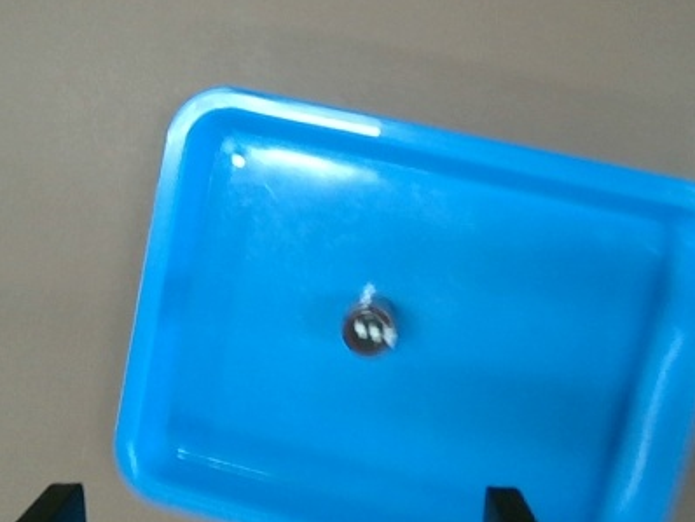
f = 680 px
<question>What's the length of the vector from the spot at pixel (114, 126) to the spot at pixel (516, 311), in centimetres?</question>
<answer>27.7 cm.</answer>
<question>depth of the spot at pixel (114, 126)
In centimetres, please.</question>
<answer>42.7 cm.</answer>
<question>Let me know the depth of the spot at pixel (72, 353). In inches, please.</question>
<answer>17.5 in.</answer>
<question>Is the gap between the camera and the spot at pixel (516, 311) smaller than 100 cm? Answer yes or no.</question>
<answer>Yes.</answer>
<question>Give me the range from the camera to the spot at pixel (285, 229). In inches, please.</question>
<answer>16.6 in.</answer>
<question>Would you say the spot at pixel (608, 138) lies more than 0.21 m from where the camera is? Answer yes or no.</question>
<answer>Yes.</answer>
